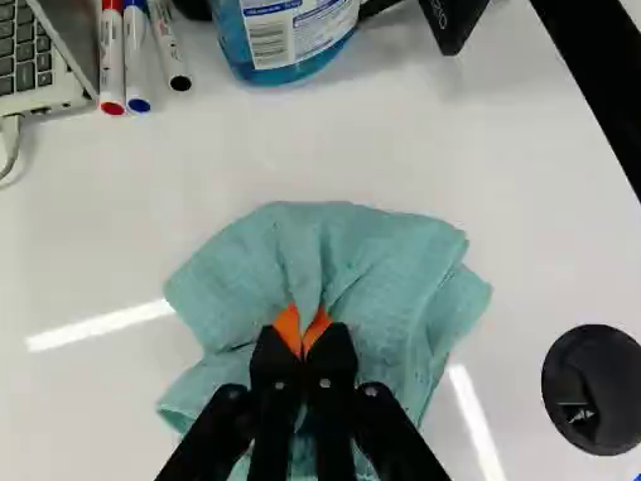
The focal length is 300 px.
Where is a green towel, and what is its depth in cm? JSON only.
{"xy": [395, 270], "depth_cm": 19.4}
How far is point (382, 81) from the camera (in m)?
0.255
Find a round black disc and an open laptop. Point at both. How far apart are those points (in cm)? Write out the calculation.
Round black disc: pixel (599, 390), depth ≈ 21.0 cm
Open laptop: pixel (1, 37), depth ≈ 24.8 cm
Offset across the image ≈ 54.7 cm
Depth offset = 24.8 − 21.0 = 3.8 cm
Straight-line distance = √(offset across the image² + depth offset²) = √(54.7² + 3.8²) = 54.8 cm
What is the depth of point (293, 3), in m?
0.188
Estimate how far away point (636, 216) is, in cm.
23.4
